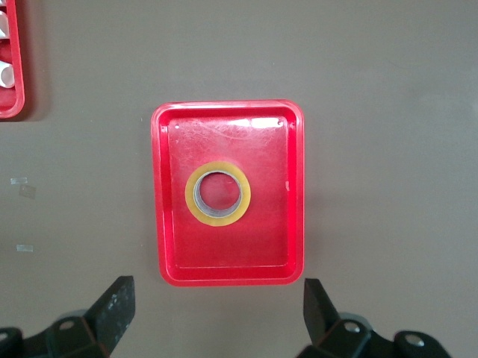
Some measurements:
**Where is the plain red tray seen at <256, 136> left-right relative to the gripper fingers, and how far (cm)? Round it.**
right by 4

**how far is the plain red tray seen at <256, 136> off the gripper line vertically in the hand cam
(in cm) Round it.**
up by 10

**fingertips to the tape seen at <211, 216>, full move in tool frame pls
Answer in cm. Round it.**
left by 4, then down by 4, then forward by 33

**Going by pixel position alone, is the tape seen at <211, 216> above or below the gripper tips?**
above

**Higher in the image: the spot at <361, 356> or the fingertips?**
the fingertips

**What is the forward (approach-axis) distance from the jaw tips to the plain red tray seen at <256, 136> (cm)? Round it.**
38

